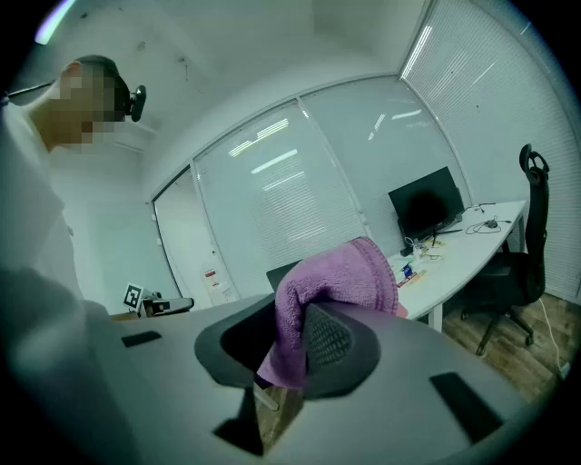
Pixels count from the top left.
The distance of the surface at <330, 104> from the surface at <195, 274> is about one hundred three inches.
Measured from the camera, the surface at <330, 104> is thirty-eight inches away.
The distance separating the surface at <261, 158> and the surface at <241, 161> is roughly eight inches.
